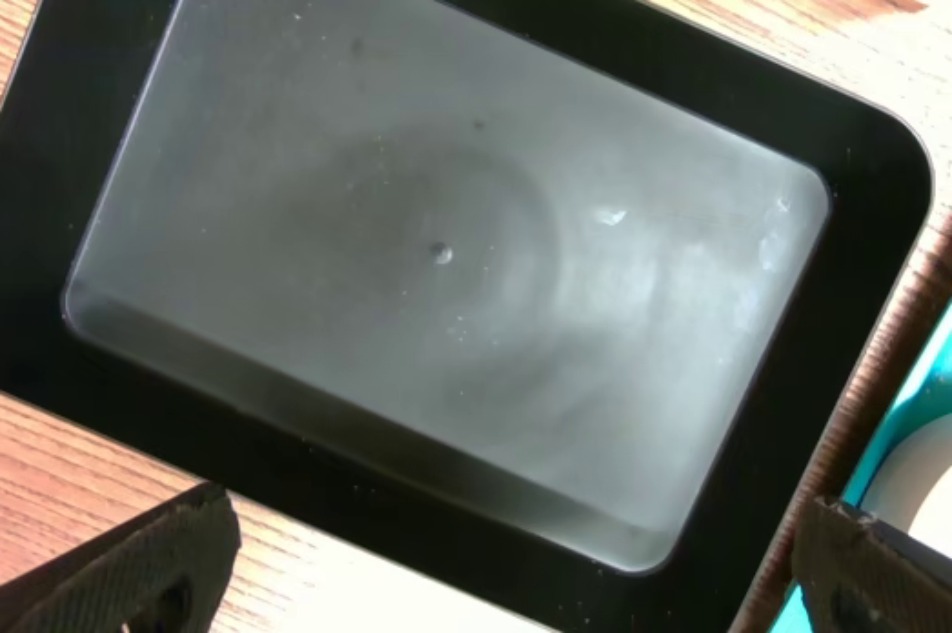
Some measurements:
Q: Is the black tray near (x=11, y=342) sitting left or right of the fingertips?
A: That's left.
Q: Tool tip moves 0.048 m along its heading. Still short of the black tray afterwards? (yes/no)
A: Yes.
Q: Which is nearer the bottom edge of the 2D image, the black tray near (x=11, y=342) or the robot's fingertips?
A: The robot's fingertips are nearer the bottom of the 2D image than the black tray near (x=11, y=342).
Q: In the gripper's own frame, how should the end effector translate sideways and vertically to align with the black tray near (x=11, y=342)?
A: Go 0.173 m to the left and 0.027 m down.
